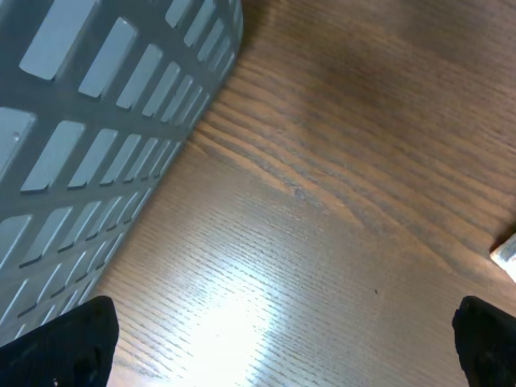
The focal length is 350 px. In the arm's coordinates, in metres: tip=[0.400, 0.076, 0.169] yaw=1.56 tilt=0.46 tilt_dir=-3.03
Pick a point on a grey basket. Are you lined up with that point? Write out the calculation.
Grey basket: pixel (80, 80)
Going straight down, the gripper lands at: (294, 236)
Offset right in the image ≈ -0.062 m
Offset up in the image ≈ 0.067 m
Image right, in the arm's axes = (cos(yaw), sin(yaw)) = (cos(1.56), sin(1.56)) = (0.011, 1.000)
Image up, in the arm's axes = (-sin(yaw), cos(yaw)) = (-1.000, 0.011)
Move = offset right × image right + offset up × image up = -0.062 × (0.011, 1.000) + 0.067 × (-1.000, 0.011) = (-0.068, -0.061) m
Goal = tip + move = (0.400, 0.076) + (-0.068, -0.061) = (0.332, 0.015) m
Distance to move = √((-0.068)² + (-0.061)²) = 0.091 m
Lined up (within 0.02 m)? 0.091 ≥ 0.02, so no
